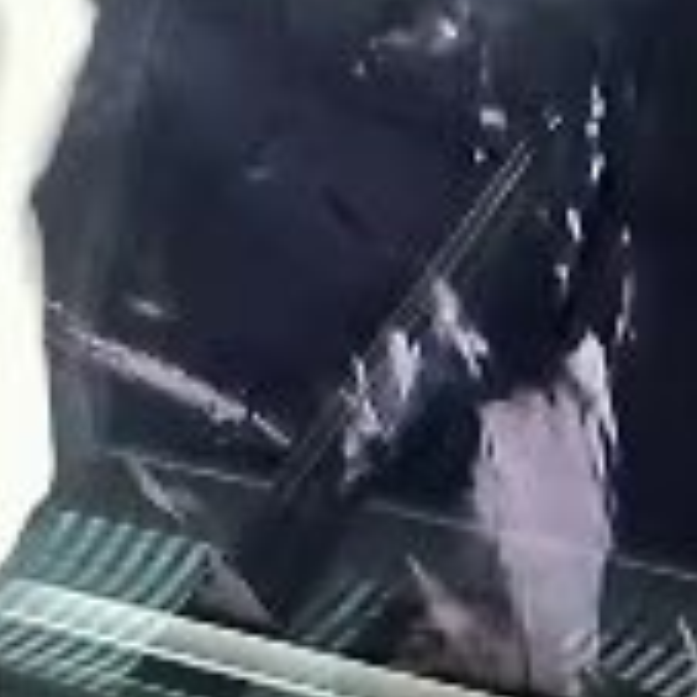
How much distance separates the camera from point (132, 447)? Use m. 0.287 m
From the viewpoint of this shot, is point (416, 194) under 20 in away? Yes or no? Yes
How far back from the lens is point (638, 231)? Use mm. 232 mm
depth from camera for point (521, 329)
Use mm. 246 mm
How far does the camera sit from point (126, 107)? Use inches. 10.0 in
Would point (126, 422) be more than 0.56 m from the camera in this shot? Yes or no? No
